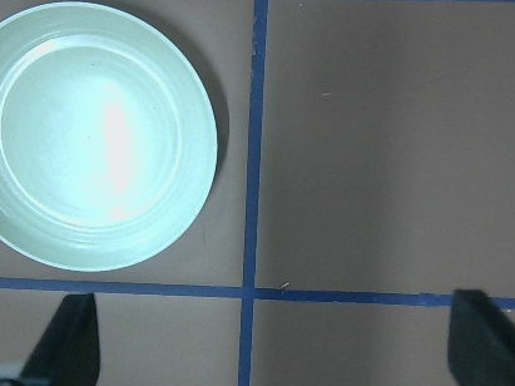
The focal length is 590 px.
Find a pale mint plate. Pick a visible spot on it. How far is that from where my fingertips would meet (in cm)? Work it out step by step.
Where the fingertips would meet: pixel (273, 304), depth ≈ 15.9 cm
Pale mint plate: pixel (83, 138), depth ≈ 43.6 cm
Ahead = object depth - fingertip depth = 43.6 - 15.9 = 27.7 cm
Right of the fingertips ≈ -12.1 cm
Down from the fingertips ≈ -5.6 cm
Straight-line distance = √(ahead² + right² + down²) = √(27.7² + (-12.1)² + (-5.6)²) = 30.7 cm
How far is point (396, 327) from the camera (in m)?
0.474
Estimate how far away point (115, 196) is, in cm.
44.5
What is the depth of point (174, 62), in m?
0.406
